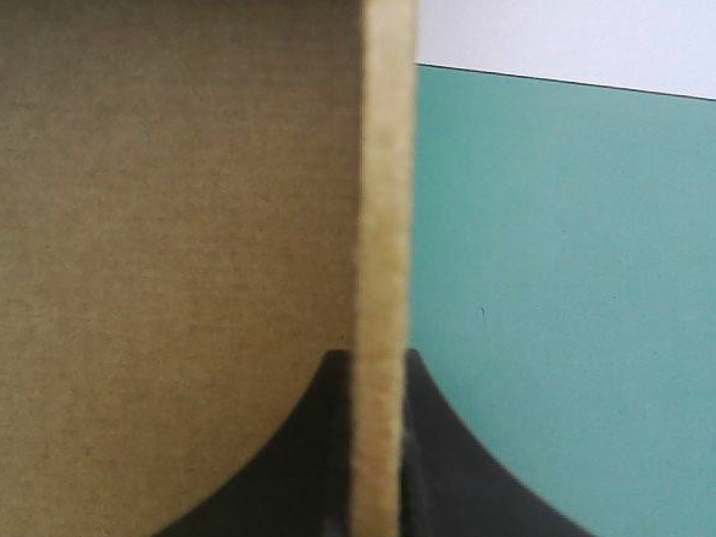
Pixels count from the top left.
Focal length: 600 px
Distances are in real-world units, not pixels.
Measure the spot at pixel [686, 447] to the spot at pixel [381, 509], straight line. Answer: approx 37.7 cm
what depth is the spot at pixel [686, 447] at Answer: That's 38.7 cm.
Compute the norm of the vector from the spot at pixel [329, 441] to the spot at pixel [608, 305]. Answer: I get 38.5 cm.
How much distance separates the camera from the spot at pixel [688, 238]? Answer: 43.1 cm, roughly.
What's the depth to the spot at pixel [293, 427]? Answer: Looks like 9.0 cm.
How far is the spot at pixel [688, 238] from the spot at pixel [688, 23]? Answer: Roughly 19.1 cm.
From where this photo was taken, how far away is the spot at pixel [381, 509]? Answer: Roughly 8.0 cm from the viewpoint.
